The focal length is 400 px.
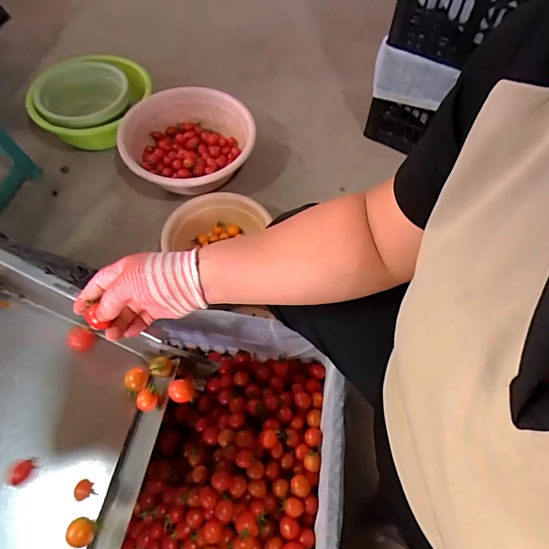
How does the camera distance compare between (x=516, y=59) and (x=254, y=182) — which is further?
(x=254, y=182)

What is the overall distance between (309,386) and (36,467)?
1.339 ft

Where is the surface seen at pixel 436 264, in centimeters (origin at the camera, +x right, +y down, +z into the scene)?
(11.2, -0.7, 27.8)

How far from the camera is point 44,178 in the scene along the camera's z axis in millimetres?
1167

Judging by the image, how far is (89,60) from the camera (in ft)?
3.83

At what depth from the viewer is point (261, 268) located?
0.40m

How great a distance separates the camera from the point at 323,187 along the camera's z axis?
120.6 centimetres

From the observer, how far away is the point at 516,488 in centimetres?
20.3

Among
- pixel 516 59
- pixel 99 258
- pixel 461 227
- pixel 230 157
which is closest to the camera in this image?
pixel 516 59

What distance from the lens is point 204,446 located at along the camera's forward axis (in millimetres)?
626

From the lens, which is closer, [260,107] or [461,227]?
[461,227]

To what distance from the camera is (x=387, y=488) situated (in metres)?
0.77

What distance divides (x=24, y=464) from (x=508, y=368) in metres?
0.50

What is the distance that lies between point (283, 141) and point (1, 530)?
1.15 metres

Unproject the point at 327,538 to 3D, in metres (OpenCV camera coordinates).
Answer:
(0.063, 0.318, 0.481)

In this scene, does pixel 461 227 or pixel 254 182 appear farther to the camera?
pixel 254 182

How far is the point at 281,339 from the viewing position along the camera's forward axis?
2.095ft

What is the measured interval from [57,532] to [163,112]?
3.539ft

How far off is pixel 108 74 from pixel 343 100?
0.76 meters

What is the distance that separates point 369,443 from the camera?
0.80 metres

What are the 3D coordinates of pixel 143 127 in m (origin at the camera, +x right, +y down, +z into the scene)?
(-0.377, -0.420, 1.148)

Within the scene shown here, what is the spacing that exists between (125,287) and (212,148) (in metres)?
0.84

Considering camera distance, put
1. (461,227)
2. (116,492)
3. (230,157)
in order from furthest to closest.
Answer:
(230,157) > (116,492) > (461,227)
